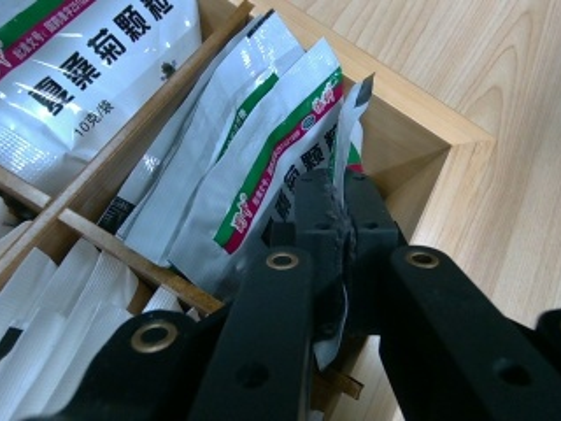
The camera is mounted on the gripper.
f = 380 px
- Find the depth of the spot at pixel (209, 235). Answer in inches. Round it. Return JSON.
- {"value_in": 3}
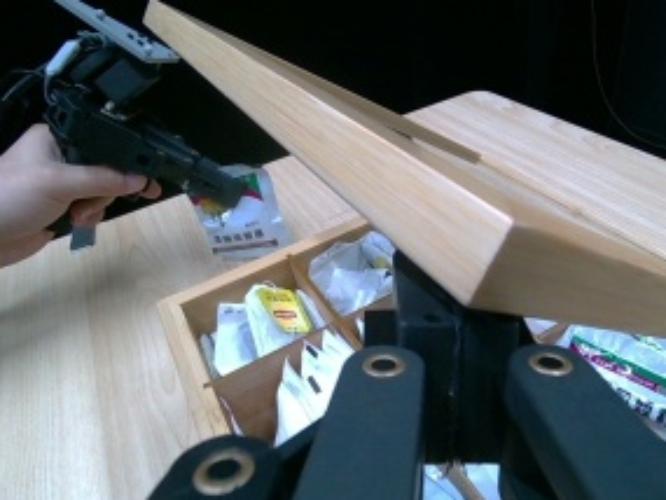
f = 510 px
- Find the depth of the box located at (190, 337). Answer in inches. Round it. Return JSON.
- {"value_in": 11}
